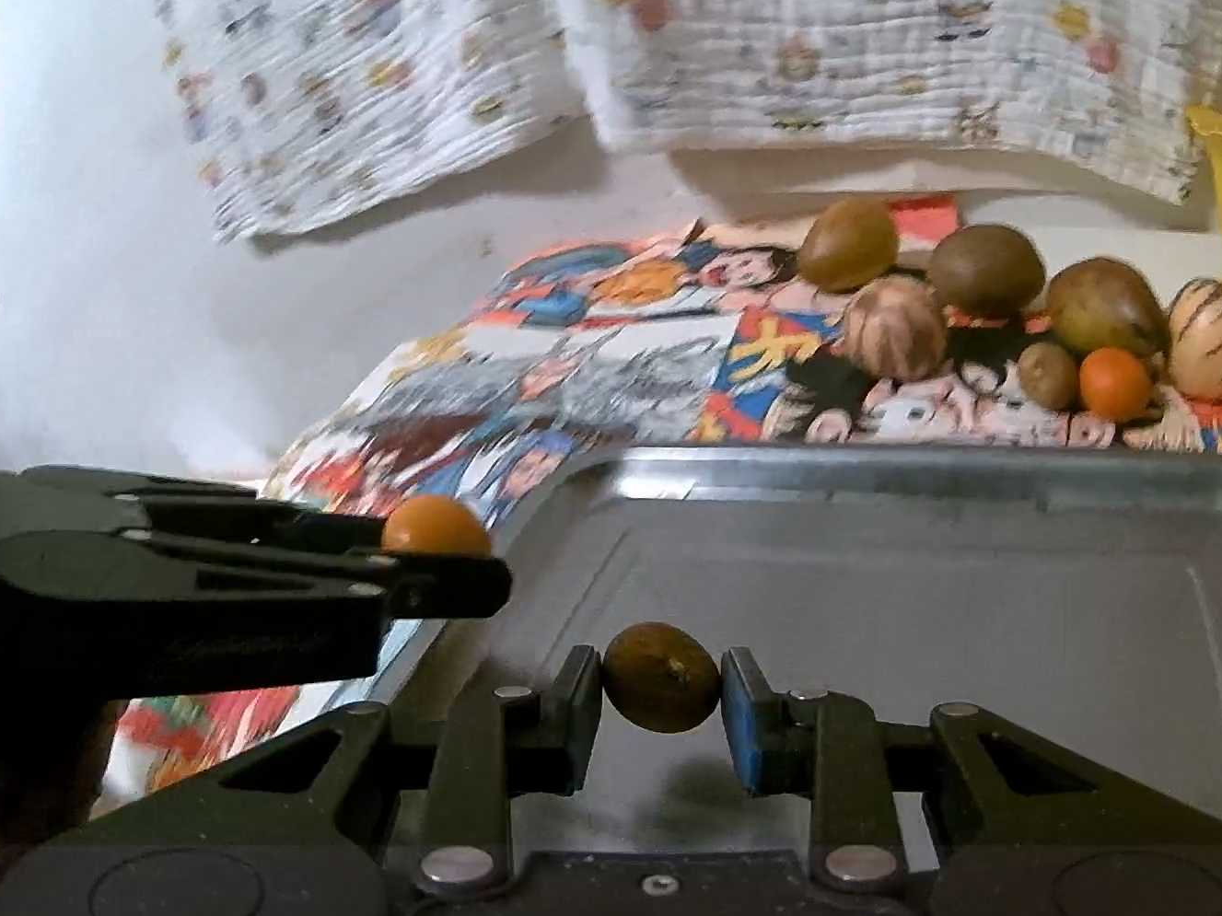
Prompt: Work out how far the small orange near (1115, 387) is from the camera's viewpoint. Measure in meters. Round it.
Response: ~0.23 m

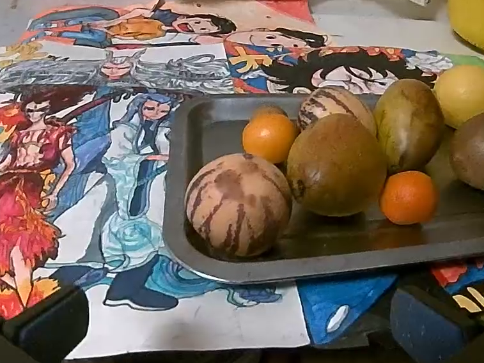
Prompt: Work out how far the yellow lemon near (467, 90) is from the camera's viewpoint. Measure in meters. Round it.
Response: ~0.34 m

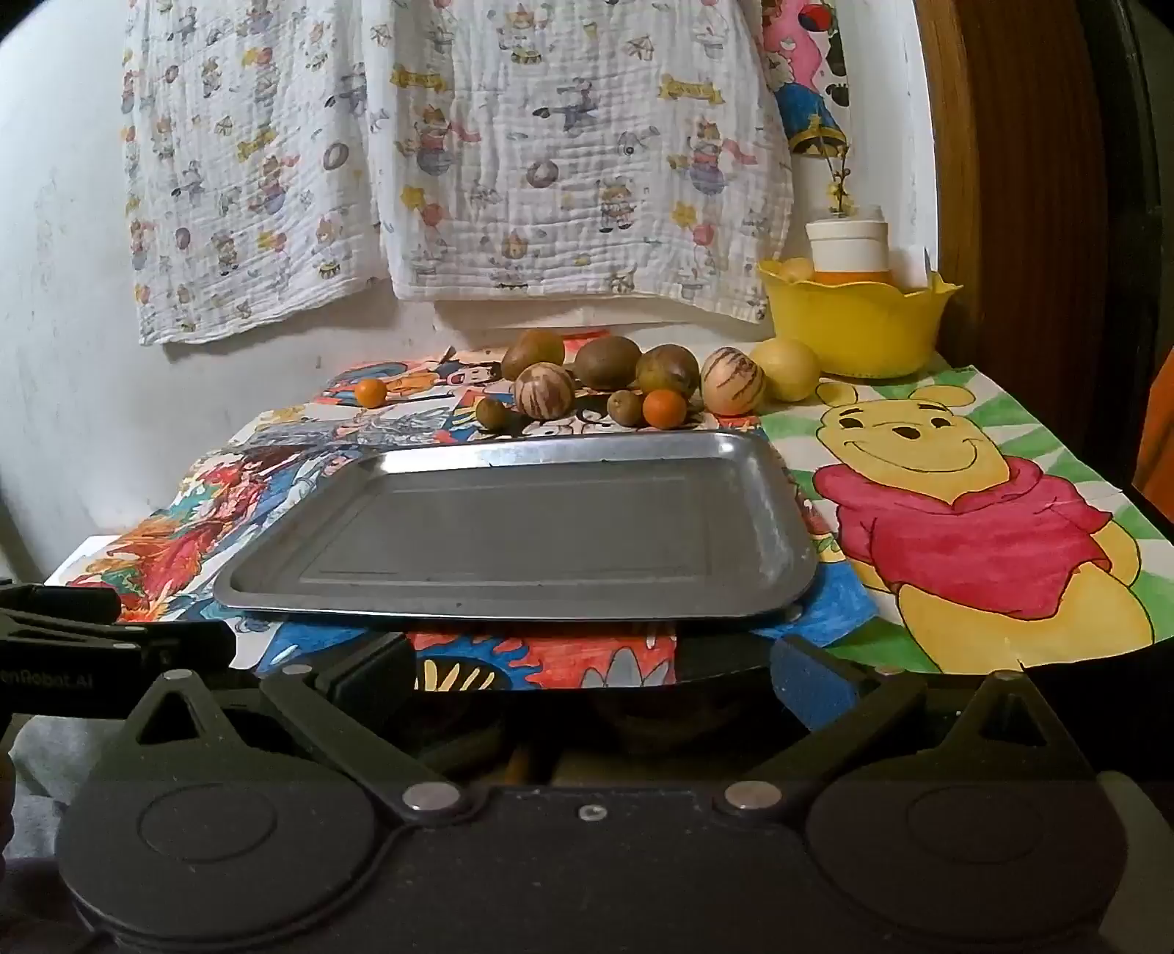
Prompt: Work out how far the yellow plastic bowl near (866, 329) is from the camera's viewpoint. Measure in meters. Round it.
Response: ~0.42 m

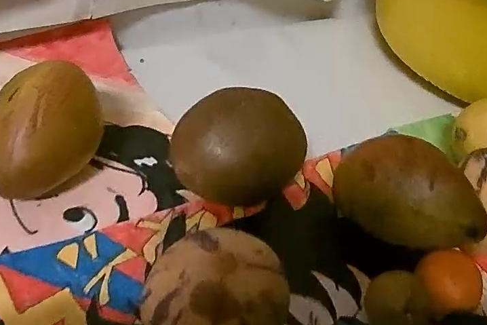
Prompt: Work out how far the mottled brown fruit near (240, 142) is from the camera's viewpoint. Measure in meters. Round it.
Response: ~0.22 m

